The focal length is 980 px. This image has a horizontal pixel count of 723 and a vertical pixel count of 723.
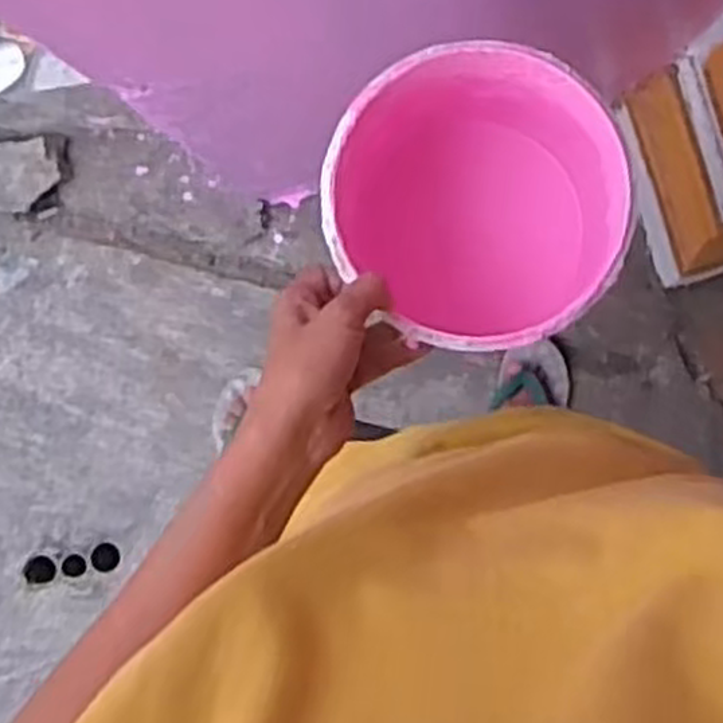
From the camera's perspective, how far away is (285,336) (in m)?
0.527

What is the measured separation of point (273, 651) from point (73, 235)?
1.373 meters

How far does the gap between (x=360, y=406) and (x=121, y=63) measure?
0.738 metres

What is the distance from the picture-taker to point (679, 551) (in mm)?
281

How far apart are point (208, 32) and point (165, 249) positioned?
77.5 cm

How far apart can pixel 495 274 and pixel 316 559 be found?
46.5cm

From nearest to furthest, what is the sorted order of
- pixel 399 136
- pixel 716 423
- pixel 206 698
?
pixel 206 698, pixel 399 136, pixel 716 423

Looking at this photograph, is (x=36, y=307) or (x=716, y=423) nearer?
(x=716, y=423)

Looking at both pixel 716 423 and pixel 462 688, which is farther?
pixel 716 423

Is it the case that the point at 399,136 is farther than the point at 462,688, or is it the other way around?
the point at 399,136

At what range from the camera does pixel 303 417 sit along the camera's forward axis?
0.501 metres

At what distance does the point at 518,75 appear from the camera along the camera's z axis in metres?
0.591

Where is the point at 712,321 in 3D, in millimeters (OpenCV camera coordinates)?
(518, -57, 1411)

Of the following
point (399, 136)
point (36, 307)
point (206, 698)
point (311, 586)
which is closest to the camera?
point (206, 698)

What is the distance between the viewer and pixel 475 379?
1.450 metres

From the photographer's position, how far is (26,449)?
1.550 m

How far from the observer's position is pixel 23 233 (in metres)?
1.564

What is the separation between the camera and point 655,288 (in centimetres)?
139.8

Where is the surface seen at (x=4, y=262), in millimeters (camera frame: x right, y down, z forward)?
(-537, -158, 1565)

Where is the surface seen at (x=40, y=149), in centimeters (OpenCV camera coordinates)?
(-47.4, -31.9, 149.7)

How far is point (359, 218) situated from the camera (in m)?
0.722

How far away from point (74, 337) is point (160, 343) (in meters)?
0.128

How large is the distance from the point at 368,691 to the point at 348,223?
480 mm
